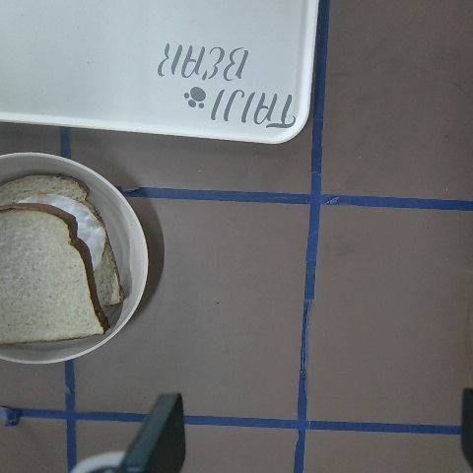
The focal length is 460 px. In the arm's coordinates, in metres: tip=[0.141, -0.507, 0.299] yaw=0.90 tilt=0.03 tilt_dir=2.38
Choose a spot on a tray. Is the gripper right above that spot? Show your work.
Tray: pixel (188, 68)
Spot straight below the gripper: (298, 270)
Error right in the picture ≈ -0.099 m
Error up in the picture ≈ 0.195 m
Picture right, in the arm's axes = (cos(yaw), sin(yaw)) = (cos(0.90), sin(0.90)) = (0.622, 0.783)
Picture up, in the arm's axes = (-sin(yaw), cos(yaw)) = (-0.783, 0.622)
Move = error right × picture right + error up × picture up = -0.099 × (0.622, 0.783) + 0.195 × (-0.783, 0.622) = (-0.214, 0.044) m
New position = tip + move = (0.141, -0.507) + (-0.214, 0.044) = (-0.073, -0.463) m
Distance to move = √((-0.214)² + 0.044²) = 0.218 m
Lined up (within 0.02 m)? 0.218 ≥ 0.02, so no
